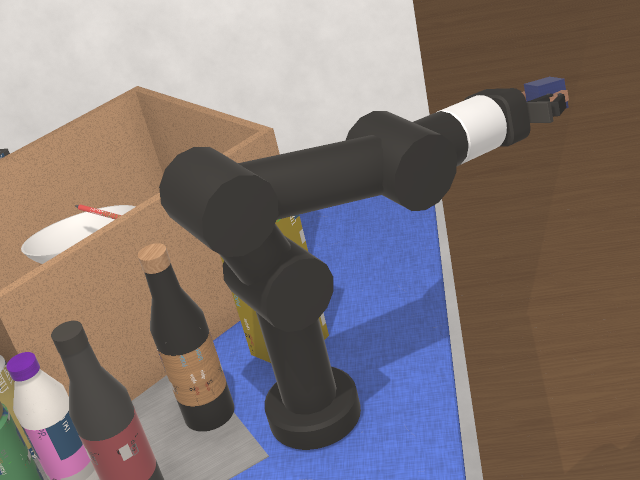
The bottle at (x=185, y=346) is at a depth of 1.02 m.
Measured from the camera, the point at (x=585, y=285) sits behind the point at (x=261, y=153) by 1.29 m.
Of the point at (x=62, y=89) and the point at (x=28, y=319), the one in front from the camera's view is the point at (x=28, y=319).
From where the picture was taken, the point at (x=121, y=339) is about 1.12 m away.
